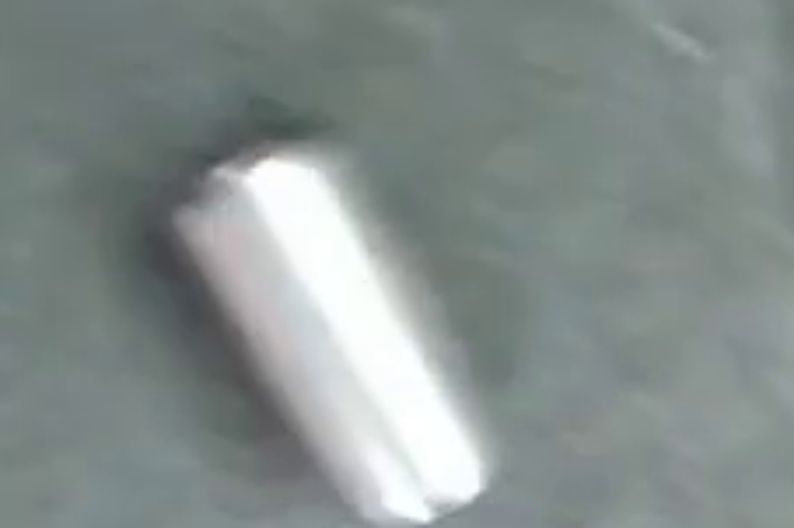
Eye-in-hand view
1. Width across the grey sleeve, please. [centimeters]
2.1
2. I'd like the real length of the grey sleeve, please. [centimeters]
4.8
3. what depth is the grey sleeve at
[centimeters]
17.7
